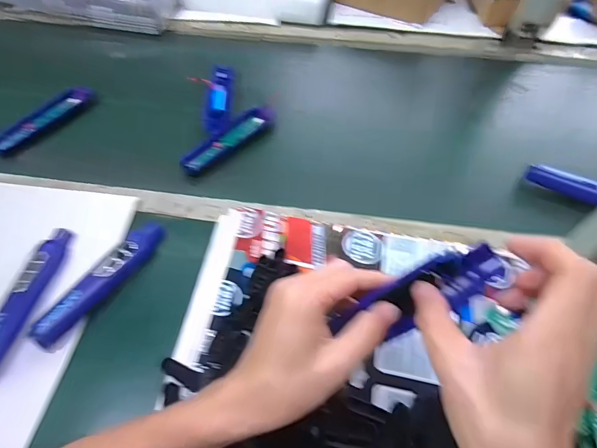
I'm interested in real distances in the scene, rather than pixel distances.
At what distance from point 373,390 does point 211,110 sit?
0.453 metres

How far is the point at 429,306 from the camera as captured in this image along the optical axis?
0.822 feet

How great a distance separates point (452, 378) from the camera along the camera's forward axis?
22.0cm

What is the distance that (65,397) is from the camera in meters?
0.360

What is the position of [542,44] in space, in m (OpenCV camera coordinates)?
(0.455, -0.335, 0.734)

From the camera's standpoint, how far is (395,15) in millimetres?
758

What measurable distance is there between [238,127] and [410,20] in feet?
1.437

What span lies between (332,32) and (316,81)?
0.100 m

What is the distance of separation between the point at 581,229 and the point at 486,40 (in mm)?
456

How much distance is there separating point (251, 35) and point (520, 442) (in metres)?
0.755

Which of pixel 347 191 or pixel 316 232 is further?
pixel 347 191

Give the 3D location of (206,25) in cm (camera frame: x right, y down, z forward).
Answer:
(-18.3, -39.4, 74.6)

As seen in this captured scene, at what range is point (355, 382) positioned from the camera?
36.5 cm

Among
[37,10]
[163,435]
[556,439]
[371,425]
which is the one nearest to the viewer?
[556,439]

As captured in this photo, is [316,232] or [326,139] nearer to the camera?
[316,232]

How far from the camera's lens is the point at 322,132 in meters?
0.913

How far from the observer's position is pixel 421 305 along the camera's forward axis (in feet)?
0.832

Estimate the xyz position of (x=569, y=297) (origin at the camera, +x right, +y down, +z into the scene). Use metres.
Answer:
(0.140, 0.038, 0.203)

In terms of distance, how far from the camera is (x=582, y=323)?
20.2 centimetres

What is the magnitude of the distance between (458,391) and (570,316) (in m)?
0.070

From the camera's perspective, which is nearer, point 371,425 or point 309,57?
point 371,425

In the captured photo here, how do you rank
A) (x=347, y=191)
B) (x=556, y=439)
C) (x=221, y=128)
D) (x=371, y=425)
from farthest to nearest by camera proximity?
1. (x=347, y=191)
2. (x=221, y=128)
3. (x=371, y=425)
4. (x=556, y=439)

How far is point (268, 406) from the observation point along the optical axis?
236 mm
